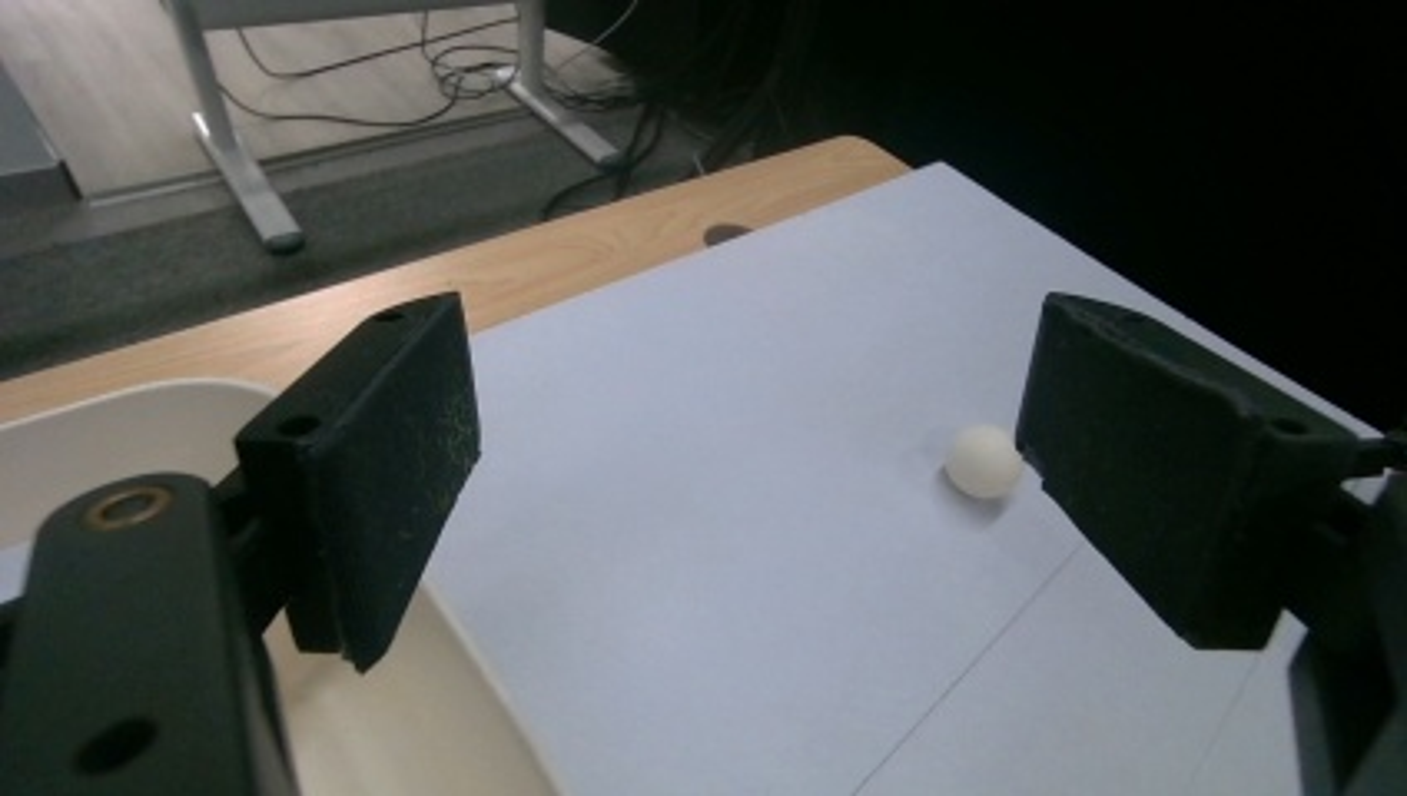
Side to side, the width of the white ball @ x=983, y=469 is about 3.7 centimeters.
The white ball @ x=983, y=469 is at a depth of 37.5 centimeters.
